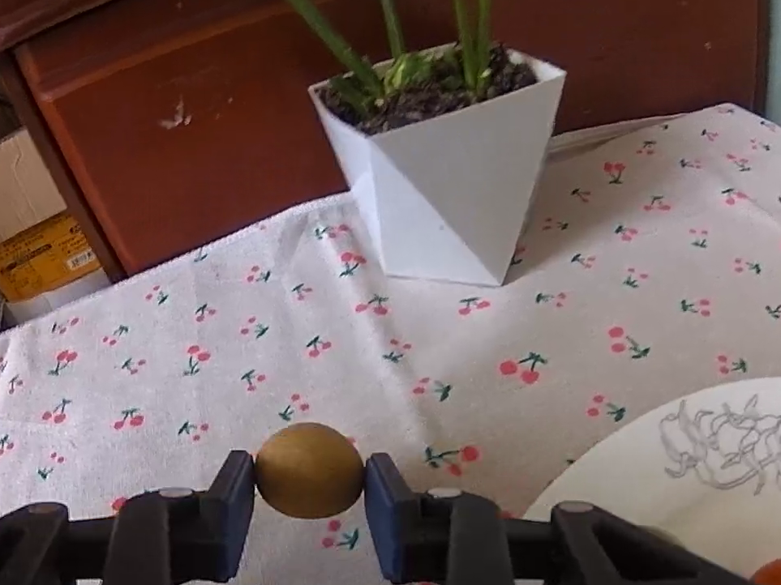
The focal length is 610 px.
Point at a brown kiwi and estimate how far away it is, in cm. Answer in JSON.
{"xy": [309, 469], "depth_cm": 13.5}
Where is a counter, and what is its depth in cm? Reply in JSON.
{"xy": [678, 265], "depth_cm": 22.2}
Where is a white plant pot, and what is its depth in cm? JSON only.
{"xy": [443, 168], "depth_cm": 20.7}
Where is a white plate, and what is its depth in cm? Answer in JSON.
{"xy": [719, 437], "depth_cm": 14.7}
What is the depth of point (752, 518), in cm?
13.1
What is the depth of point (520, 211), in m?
0.23
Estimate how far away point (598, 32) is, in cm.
27.1
